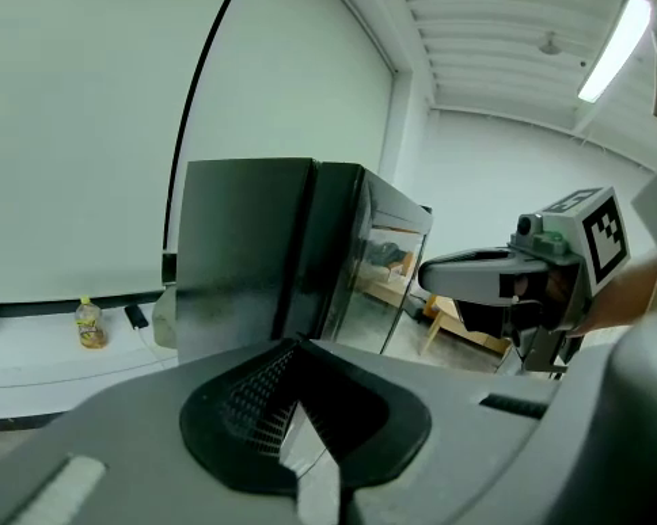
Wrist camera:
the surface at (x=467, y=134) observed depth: 7.4 ft
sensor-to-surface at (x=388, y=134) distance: 6.0 ft
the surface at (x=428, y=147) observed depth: 8.1 ft
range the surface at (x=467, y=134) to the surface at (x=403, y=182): 4.4 ft
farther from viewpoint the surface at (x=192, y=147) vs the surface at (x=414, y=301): the surface at (x=414, y=301)
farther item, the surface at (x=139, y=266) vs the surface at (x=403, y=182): the surface at (x=403, y=182)
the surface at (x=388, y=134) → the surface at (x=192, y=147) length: 6.1 ft
